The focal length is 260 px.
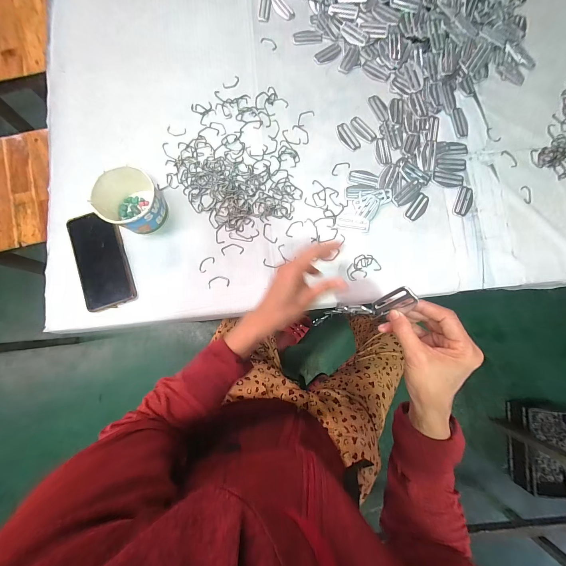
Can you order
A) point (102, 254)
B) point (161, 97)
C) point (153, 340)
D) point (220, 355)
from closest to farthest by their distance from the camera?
1. point (220, 355)
2. point (102, 254)
3. point (161, 97)
4. point (153, 340)

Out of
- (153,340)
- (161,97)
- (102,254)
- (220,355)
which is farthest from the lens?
(153,340)

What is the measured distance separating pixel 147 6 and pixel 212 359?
0.70 metres

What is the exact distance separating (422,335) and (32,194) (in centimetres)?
89.0

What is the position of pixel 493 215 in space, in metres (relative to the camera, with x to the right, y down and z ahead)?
(0.393, -0.125, 0.480)

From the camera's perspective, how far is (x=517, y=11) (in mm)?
544

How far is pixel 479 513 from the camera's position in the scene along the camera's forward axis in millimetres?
1216

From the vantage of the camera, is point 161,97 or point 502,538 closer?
point 161,97

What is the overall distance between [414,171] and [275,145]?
26.4cm

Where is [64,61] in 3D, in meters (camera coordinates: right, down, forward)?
(-0.414, -0.419, 0.487)

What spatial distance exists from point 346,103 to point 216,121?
0.26 metres

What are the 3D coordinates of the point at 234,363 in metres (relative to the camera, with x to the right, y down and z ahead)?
(-0.060, 0.099, 0.316)

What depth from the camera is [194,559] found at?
126 mm

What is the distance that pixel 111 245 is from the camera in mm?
444

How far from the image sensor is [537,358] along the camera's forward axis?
4.120 ft

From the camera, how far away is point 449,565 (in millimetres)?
261

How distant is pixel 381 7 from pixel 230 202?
487 millimetres

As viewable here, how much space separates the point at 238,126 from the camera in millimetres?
489

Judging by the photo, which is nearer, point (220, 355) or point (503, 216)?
point (220, 355)

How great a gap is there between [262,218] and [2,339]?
1599 millimetres

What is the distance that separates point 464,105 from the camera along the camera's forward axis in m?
0.51

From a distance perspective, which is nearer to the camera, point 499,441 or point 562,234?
point 562,234

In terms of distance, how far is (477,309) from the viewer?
1270 mm
